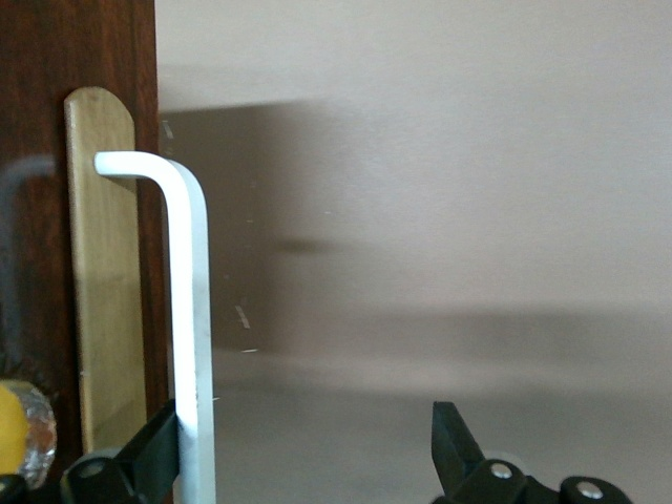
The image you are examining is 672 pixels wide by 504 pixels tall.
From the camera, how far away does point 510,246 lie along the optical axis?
251 millimetres

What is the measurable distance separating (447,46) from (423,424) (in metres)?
0.243

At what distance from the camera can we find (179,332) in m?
0.126

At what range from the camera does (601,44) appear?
0.762ft

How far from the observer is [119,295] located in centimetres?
14.7

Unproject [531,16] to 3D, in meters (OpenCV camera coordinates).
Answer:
(0.114, -0.142, 0.238)

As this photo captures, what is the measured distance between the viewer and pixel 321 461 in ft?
0.943

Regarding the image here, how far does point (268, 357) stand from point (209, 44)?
0.220 metres

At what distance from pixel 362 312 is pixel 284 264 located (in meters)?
0.063

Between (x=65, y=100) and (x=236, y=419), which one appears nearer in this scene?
(x=65, y=100)

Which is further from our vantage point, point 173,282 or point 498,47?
point 498,47

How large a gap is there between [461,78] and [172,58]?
7.73 inches

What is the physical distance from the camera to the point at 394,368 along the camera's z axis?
0.271 m

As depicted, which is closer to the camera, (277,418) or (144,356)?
(144,356)

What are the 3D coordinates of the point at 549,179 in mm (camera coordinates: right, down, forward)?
(127, -47, 243)

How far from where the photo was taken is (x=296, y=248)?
0.909 feet

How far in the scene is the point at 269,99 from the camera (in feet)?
0.891

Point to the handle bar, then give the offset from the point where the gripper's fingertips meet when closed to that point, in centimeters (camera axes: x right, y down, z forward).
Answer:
(194, 315), offset (-3.4, -4.4, -3.9)
